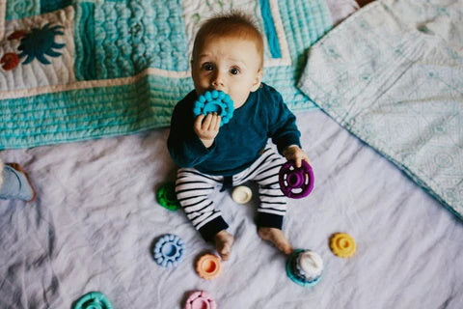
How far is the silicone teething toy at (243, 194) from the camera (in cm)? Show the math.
Edge pixels: (231, 194), (252, 194)
Physical span ≈ 5.0 cm
Apparent span = 252 - 231 = 21 px
Focal length ≈ 390 px
Depth = focal length · physical span / apparent span = 390 · 5.0 / 21 = 92.9 cm
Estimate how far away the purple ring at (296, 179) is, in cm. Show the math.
Edge pixels: (293, 160), (293, 198)
Physical span ≈ 7.4 cm
Apparent span = 198 - 160 = 38 px
Depth = focal length · physical span / apparent span = 390 · 7.4 / 38 = 75.9 cm
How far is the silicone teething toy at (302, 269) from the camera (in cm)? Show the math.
Edge pixels: (285, 267), (323, 267)
Physical span ≈ 8.1 cm
Apparent span = 323 - 285 = 38 px
Depth = focal length · physical span / apparent span = 390 · 8.1 / 38 = 83.1 cm
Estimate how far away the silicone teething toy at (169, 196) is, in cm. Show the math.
Edge pixels: (165, 182), (172, 211)
Physical span ≈ 7.0 cm
Apparent span = √((172 - 165)² + (211 - 182)²) = 30 px
Depth = focal length · physical span / apparent span = 390 · 7.0 / 30 = 91.0 cm
